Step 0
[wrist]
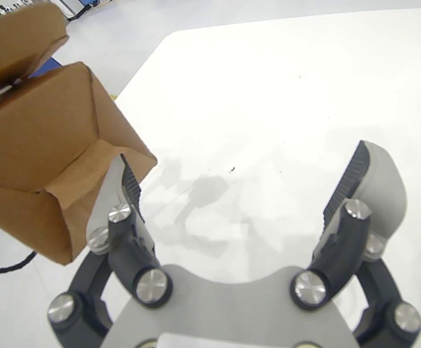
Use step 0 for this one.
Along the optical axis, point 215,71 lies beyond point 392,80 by 19.5cm.
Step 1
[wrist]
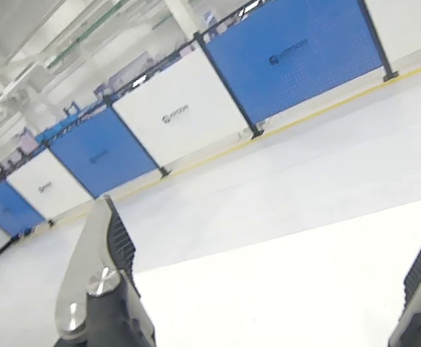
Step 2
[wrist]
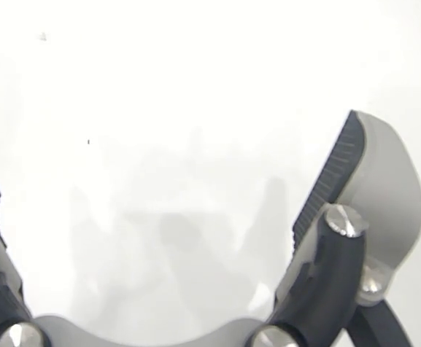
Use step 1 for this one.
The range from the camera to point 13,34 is 544.5cm.
